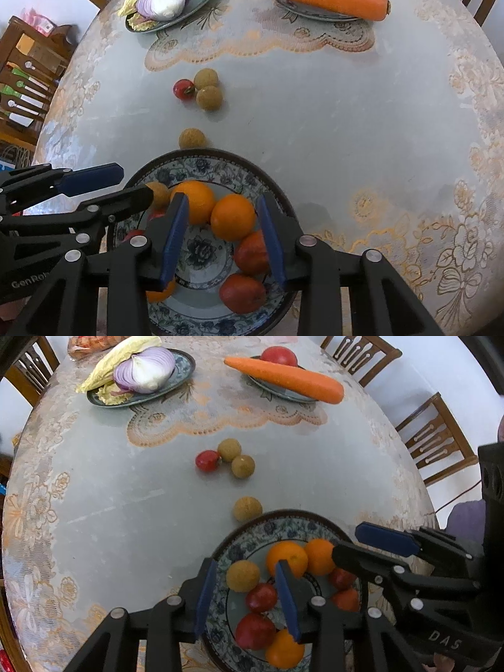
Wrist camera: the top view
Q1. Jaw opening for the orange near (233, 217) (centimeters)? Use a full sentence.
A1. The true width of the orange near (233, 217) is 3.2 centimeters.

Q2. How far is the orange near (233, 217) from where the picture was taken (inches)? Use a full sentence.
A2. The camera sees the orange near (233, 217) at a depth of 5.8 inches.

